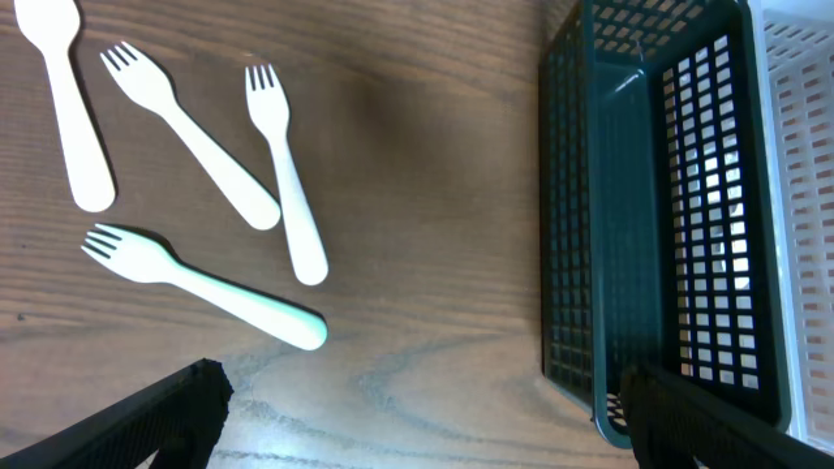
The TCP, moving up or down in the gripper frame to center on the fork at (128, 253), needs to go 5 centimeters down.
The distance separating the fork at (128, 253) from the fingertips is 24 centimeters.
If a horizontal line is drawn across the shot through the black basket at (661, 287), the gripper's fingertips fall below it.
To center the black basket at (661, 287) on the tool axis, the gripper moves 19 centimeters right and 11 centimeters down.
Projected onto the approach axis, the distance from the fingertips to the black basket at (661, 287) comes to 21 centimeters.
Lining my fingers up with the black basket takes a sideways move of 19 centimeters right.
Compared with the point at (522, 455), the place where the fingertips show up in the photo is higher.
